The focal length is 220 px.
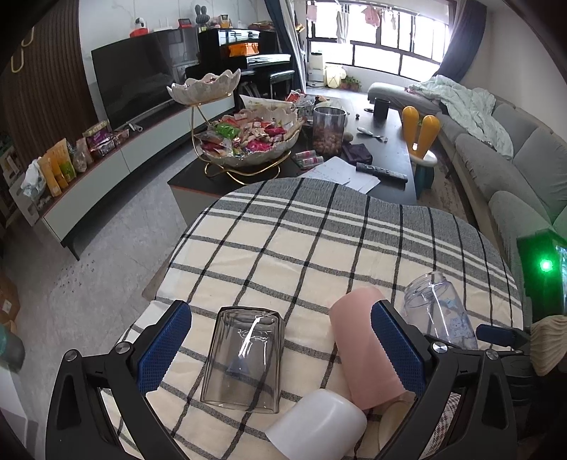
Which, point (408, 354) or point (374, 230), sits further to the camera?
point (374, 230)

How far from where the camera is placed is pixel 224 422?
0.155 m

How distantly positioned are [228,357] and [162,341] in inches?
3.88

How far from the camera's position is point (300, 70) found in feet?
7.758

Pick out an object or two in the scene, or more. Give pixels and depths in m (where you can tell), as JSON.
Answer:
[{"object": "dark coffee table", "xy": [383, 149], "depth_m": 0.684}, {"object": "smoky clear glass", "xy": [245, 357]}, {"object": "TV", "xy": [135, 74]}, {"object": "white cup", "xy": [319, 421], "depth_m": 0.116}, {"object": "checked cloth", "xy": [319, 241], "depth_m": 0.300}, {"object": "grey sofa", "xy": [514, 159]}]

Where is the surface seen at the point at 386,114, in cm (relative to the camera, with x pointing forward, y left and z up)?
(96.5, -59.0, 70.8)

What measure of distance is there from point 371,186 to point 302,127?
338mm

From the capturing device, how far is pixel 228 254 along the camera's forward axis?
0.949 ft

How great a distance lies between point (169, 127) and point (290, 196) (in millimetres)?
1485

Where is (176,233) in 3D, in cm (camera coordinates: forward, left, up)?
(100.9, 52.5, 3.4)

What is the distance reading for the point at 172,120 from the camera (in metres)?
1.311

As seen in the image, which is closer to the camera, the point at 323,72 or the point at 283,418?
the point at 283,418

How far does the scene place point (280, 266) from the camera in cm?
27.5

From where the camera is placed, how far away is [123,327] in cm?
67.7

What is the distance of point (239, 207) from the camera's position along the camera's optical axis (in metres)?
0.351

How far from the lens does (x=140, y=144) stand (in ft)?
3.706

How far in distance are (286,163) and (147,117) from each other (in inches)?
60.87

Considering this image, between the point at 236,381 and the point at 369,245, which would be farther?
the point at 369,245
